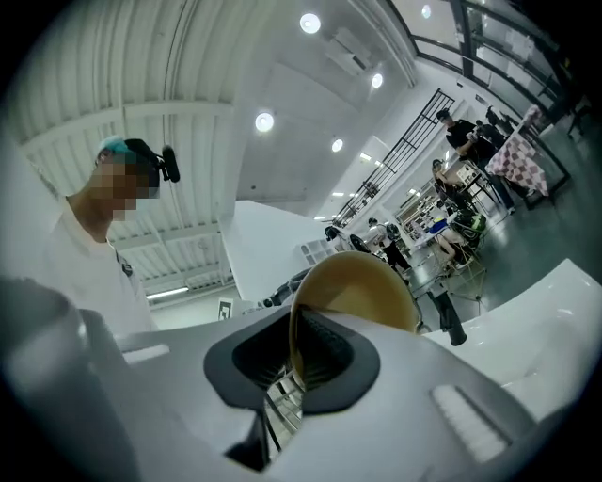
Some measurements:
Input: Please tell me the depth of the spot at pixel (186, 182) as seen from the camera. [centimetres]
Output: It's roughly 155.6 centimetres from the lens.
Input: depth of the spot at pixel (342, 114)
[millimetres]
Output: 4648 millimetres, roughly.
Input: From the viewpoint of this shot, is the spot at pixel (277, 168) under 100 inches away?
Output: no
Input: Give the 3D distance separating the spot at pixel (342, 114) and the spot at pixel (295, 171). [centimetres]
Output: Roughly 325.5 centimetres.
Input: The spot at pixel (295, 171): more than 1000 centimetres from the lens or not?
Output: no
